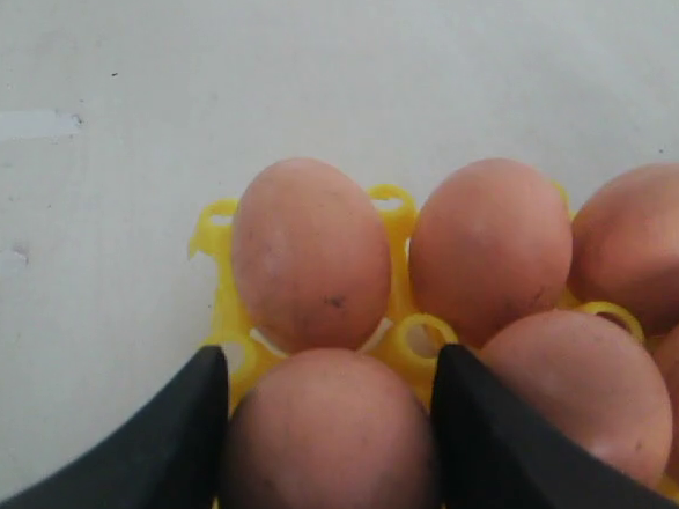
Question: I want to know how far the tray seen at 220,228 is from the point at 20,19. Give it in centimetres. Leave out the unit.
Answer: 21.6

Question: The point at 273,73 farther than the tray seen at 220,228 by, in centimetres? Leave out the unit.
Answer: 11.6

Question: Am I right that the point at 50,257 is closer to the camera than the point at 304,346, or not? Reply YES or NO.
Answer: NO

Question: the point at 229,349 or the point at 417,63 nearer to camera
Answer: point at 229,349

Question: Do you think the point at 196,182 or the point at 20,19 is closer to the camera?
Answer: point at 196,182

Question: The point at 229,349 and the point at 50,257: distance, in centimetres? Leave out the unit.
Answer: 9.9

